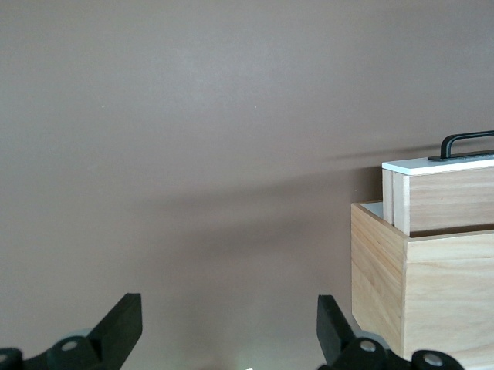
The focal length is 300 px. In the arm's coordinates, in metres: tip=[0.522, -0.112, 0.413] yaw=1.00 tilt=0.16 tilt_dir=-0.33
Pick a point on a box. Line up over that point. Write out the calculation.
Box: pixel (433, 293)
Spot straight below the gripper: (235, 168)
Gap right in the picture ≈ 0.277 m
Gap up in the picture ≈ -0.152 m
Picture right, in the arm's axes = (cos(yaw), sin(yaw)) = (cos(1.00), sin(1.00)) = (0.540, 0.841)
Picture up, in the arm's axes = (-sin(yaw), cos(yaw)) = (-0.841, 0.540)
Move = gap right × picture right + gap up × picture up = 0.277 × (0.540, 0.841) + (-0.152) × (-0.841, 0.540) = (0.277, 0.151) m
New position = tip + move = (0.522, -0.112) + (0.277, 0.151) = (0.799, 0.039) m
Distance to move = √(0.277² + 0.151²) = 0.315 m
Lined up before the move (within 0.02 m)? 0.315 ≥ 0.02, so no
